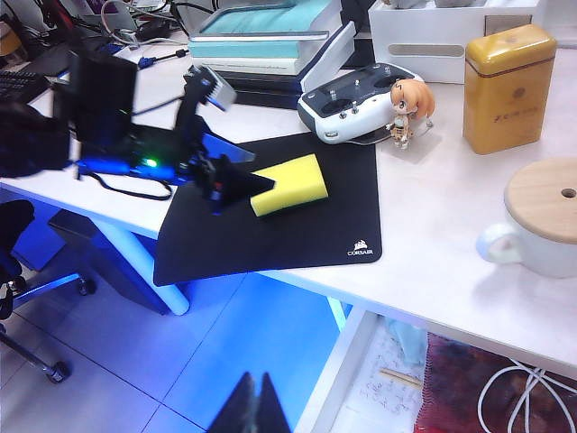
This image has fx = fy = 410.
1. Which side of the frame should the arm head for if it wants to avoid the yellow tin at (x=509, y=62): left or right?
(1) left
(2) right
1
2. If this photo were rotated 90 degrees counterclockwise, would the wooden lid at (x=542, y=189) be above or below the sponge at (x=297, y=176)?
(1) above
(2) below
1
